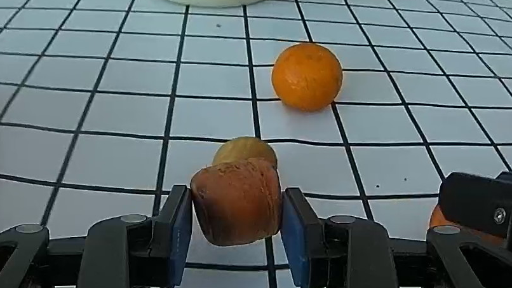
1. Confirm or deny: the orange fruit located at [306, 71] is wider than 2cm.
yes
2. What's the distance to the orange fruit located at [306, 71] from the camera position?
Maybe 253mm.
